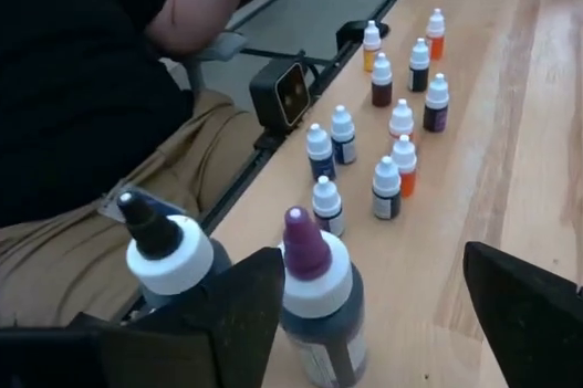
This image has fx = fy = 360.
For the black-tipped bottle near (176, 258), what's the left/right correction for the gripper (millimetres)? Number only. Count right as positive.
-68
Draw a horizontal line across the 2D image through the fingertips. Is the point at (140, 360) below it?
Yes
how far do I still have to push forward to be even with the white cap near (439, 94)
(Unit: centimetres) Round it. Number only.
19
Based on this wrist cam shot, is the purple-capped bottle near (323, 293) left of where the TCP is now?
Yes
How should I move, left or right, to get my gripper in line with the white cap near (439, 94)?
right
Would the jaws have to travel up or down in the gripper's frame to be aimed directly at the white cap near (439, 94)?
up
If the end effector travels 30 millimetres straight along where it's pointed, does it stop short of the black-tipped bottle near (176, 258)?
No
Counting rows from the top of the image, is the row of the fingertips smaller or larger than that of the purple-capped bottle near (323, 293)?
Smaller
